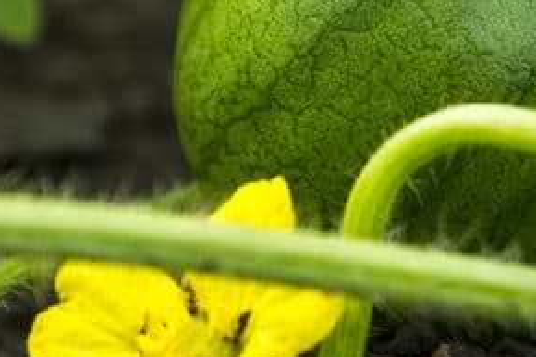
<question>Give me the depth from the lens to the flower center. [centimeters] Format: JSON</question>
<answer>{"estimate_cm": 35.0}</answer>
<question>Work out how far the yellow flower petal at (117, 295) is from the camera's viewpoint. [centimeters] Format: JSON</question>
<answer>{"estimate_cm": 35.6}</answer>
